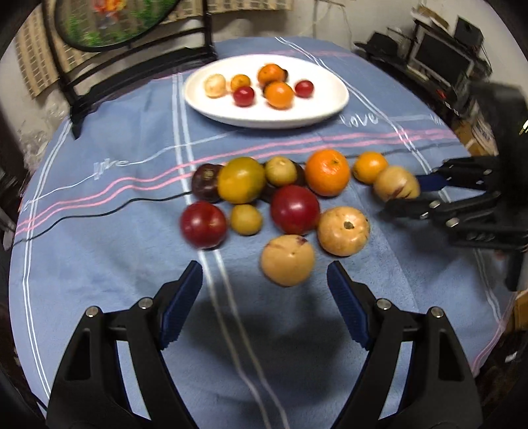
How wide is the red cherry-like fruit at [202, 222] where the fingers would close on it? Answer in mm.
38 mm
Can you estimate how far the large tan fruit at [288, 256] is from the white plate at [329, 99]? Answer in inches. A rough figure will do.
10 in
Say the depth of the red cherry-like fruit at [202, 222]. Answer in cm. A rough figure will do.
15 cm
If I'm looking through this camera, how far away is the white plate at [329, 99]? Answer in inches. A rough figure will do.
11 in
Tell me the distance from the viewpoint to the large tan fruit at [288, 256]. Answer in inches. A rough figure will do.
6 in
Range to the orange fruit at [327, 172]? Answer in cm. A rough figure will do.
17 cm
